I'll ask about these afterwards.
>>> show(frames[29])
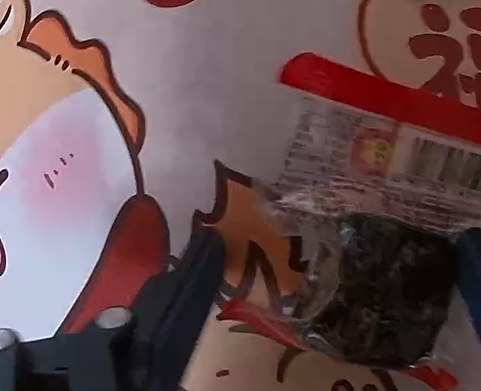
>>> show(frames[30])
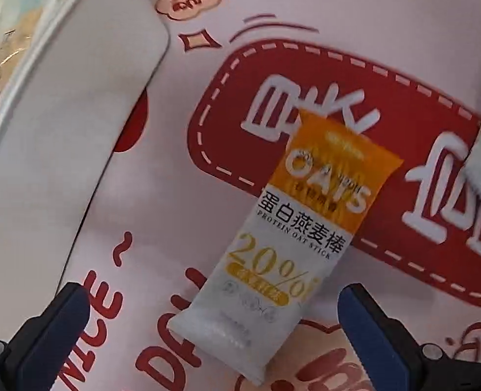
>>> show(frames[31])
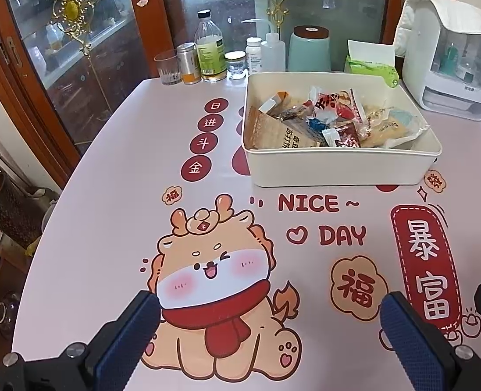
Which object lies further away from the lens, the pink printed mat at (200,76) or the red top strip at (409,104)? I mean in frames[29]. Ranking the pink printed mat at (200,76) and the red top strip at (409,104) by depth, the farther comes out as the pink printed mat.
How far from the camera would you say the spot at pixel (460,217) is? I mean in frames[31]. The camera is separated from the spot at pixel (460,217) by 34.0 cm.
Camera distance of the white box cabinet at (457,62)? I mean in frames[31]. The picture puts the white box cabinet at (457,62) at a depth of 41.2 cm.
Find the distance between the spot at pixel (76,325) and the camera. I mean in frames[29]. The depth of the spot at pixel (76,325) is 13.9 cm.
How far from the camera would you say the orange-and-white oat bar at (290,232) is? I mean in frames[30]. The estimated depth of the orange-and-white oat bar at (290,232) from the camera is 11.8 cm.
